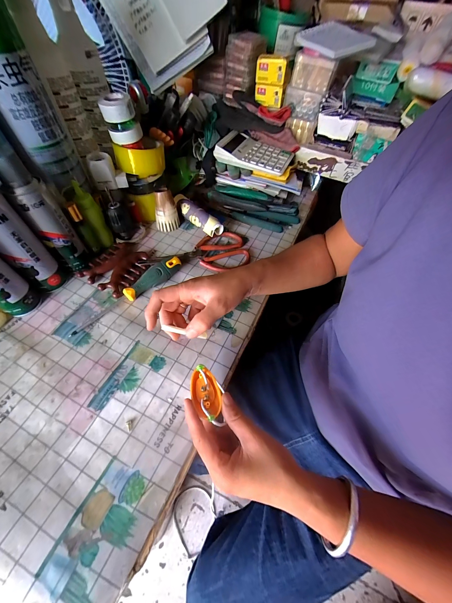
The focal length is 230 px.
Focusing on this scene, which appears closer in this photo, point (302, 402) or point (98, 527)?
point (98, 527)

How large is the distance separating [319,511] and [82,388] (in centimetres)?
29.6

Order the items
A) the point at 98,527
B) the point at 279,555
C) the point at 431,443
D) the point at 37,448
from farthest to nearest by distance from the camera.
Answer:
1. the point at 279,555
2. the point at 37,448
3. the point at 98,527
4. the point at 431,443

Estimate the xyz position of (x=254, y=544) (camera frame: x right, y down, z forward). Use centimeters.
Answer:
(4.6, 38.9, 36.4)

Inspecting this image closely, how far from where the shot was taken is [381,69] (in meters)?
0.48

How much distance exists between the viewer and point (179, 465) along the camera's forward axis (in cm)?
25.5

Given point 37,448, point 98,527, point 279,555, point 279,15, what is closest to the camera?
point 98,527

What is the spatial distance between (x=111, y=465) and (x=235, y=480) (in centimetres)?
14.6

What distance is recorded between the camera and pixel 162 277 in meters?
0.39

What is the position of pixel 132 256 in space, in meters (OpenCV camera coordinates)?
(-0.172, -0.083, 0.418)

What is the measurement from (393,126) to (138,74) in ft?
1.72

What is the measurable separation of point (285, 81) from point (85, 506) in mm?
785

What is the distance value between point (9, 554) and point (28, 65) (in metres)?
0.53

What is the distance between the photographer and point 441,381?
19.4 centimetres

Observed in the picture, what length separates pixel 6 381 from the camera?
0.976 feet

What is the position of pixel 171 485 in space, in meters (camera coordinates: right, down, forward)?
(-0.059, 0.198, 0.246)

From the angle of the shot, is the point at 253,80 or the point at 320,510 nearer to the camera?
the point at 320,510

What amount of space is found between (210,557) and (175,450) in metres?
0.29

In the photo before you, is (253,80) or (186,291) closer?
(186,291)

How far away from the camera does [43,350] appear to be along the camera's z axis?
1.072 ft

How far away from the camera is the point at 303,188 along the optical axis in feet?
1.92

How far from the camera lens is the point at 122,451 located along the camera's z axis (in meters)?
0.26

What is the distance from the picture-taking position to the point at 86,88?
0.37m
